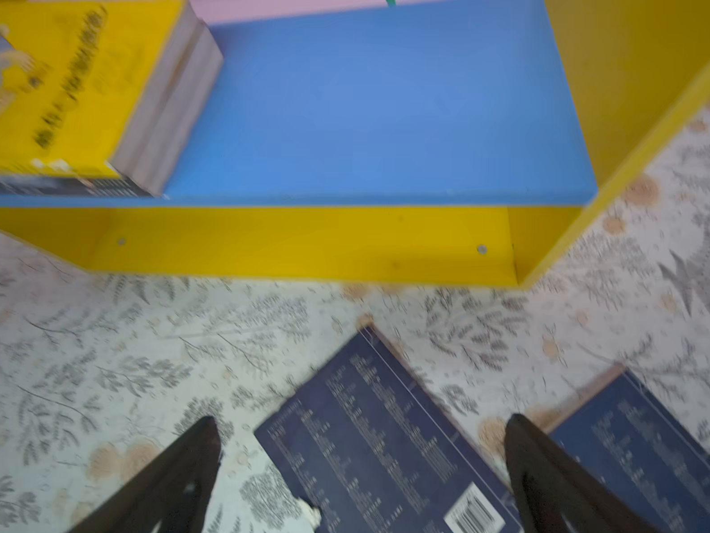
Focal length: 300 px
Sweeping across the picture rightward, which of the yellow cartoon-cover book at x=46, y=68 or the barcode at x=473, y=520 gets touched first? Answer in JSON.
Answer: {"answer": "the yellow cartoon-cover book"}
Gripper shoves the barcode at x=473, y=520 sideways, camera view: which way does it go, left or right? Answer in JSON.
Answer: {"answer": "right"}
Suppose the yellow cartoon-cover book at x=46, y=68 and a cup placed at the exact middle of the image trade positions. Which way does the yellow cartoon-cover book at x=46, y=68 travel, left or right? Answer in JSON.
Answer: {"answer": "right"}
